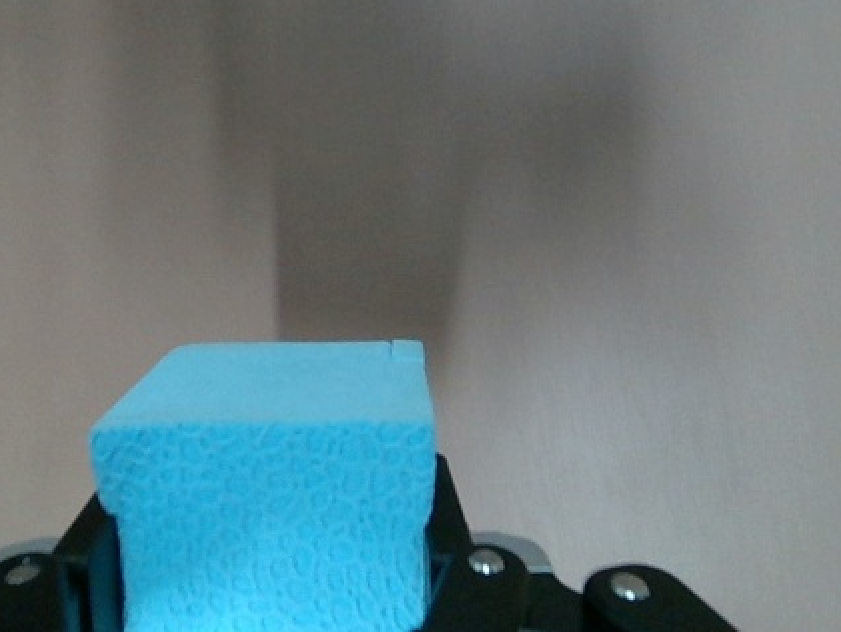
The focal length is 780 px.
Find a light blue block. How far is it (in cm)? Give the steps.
Location: (262, 471)
Opposite edges: (108, 512), (430, 512)
Apparent size = 430 - 108 = 322 px
Physical size ≈ 5.5 cm
Depth = focal length * physical size / apparent size = 780 * 5.5 / 322 = 13.3 cm
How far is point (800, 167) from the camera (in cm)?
24.2
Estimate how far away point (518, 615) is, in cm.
10.1
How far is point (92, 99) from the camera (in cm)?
30.7
